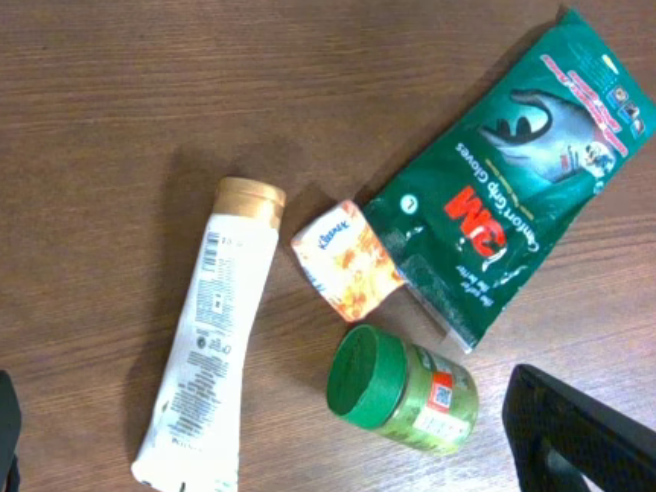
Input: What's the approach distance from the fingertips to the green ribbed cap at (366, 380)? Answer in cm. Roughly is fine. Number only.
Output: 17
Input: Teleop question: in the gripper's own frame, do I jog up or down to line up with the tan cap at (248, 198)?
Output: down
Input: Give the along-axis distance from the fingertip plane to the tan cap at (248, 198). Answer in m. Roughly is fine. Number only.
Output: 0.23
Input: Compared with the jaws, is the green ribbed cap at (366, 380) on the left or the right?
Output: right
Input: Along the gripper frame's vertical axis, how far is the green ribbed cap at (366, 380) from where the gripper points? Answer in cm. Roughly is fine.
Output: 16 down
